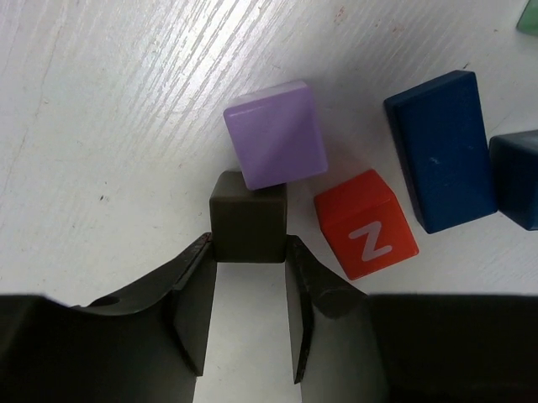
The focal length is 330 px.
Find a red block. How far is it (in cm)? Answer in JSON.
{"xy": [363, 224], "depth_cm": 12.3}
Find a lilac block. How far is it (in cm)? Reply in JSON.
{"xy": [271, 122], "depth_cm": 10.8}
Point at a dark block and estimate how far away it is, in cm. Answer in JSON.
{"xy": [247, 217], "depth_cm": 12.7}
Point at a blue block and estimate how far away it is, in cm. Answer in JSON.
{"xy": [435, 122], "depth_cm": 12.1}
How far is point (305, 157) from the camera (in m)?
0.112
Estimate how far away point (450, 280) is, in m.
0.168
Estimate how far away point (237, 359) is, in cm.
19.9
